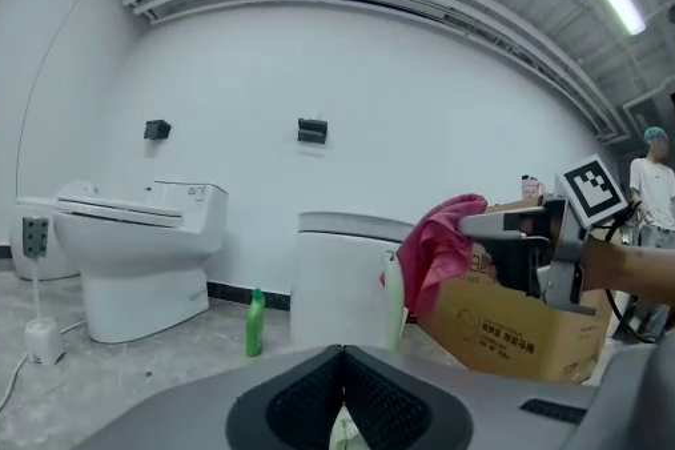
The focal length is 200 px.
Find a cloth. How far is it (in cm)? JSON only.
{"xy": [441, 245], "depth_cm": 25.0}
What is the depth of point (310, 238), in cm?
41.8
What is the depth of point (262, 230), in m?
1.10
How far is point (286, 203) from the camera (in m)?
1.11
